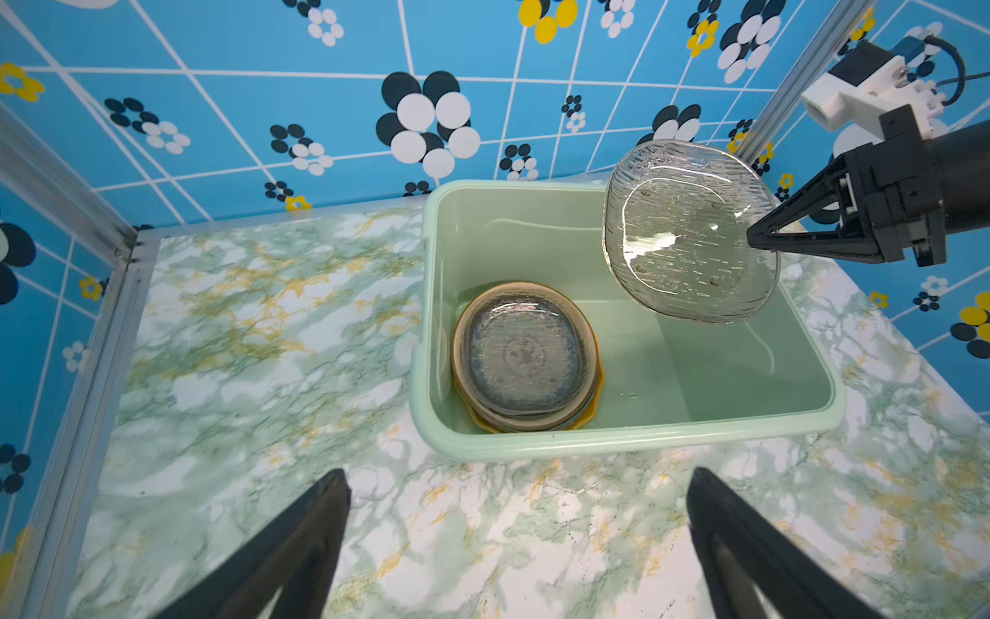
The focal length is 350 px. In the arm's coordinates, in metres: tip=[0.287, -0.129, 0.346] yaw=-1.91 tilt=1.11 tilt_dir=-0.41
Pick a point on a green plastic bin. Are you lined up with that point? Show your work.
Green plastic bin: at (699, 383)
Spot straight below the gripper: (465, 542)
Error right in the picture ≈ 0.286 m
Error up in the picture ≈ 0.158 m
Picture right, in the arm's axes = (cos(yaw), sin(yaw)) = (cos(-1.91), sin(-1.91)) = (-0.333, -0.943)
Picture up, in the arm's axes = (-sin(yaw), cos(yaw)) = (0.943, -0.333)
Move = error right * picture right + error up * picture up = 0.286 * (-0.333, -0.943) + 0.158 * (0.943, -0.333) = (0.054, -0.322) m
Target = tip + move = (0.287, -0.129) + (0.054, -0.322) = (0.341, -0.451) m
Length of the move = sqrt(0.054^2 + (-0.322)^2) = 0.326 m
Lined up (within 0.02 m)? 0.326 >= 0.02, so no
